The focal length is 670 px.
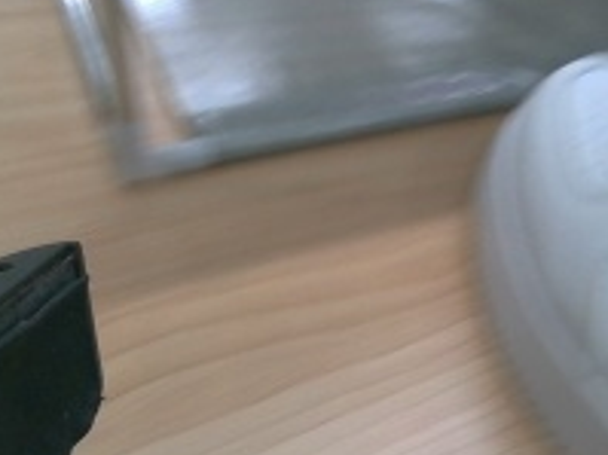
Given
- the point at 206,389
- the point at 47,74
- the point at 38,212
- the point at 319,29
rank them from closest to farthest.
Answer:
1. the point at 206,389
2. the point at 38,212
3. the point at 47,74
4. the point at 319,29

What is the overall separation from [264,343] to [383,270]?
0.169ft

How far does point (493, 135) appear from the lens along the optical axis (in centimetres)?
29.1

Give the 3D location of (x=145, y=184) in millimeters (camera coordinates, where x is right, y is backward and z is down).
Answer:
(-57, -254, -15)

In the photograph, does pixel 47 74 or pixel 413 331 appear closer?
pixel 413 331

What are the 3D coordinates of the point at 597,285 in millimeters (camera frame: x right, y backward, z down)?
(79, -171, 16)

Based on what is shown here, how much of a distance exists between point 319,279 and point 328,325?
0.063ft

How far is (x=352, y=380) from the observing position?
7.91 inches

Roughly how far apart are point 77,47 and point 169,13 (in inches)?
1.88

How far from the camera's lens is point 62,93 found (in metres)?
0.29

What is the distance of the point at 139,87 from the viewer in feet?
0.96

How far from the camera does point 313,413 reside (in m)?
0.19

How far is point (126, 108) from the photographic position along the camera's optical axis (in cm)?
25.4

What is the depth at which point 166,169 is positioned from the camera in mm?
257

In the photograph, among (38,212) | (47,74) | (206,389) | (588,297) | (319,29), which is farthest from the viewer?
(319,29)

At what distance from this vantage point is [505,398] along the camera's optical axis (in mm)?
199

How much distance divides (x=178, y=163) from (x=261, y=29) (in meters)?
0.11

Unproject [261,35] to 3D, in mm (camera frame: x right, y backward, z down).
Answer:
(-19, -326, -91)

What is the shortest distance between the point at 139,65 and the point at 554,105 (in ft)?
0.58

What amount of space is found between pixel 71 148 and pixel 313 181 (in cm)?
9.2

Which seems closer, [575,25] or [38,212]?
[38,212]

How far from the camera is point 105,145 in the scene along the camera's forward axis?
267 mm
